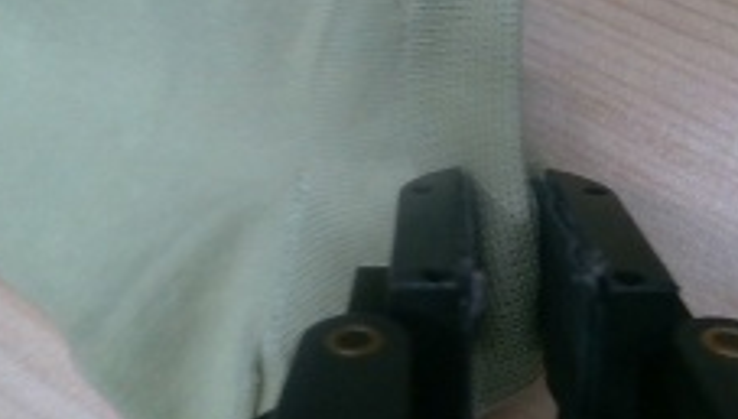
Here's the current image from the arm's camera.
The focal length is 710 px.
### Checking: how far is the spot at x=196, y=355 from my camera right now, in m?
0.103 meters.

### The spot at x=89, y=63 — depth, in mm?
119 millimeters.

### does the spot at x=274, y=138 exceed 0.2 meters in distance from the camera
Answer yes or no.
No.

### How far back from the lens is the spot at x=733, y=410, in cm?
5.8 centimeters.

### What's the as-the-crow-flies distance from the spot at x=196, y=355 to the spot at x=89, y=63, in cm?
5.2 centimeters.

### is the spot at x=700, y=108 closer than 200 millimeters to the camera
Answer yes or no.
Yes.

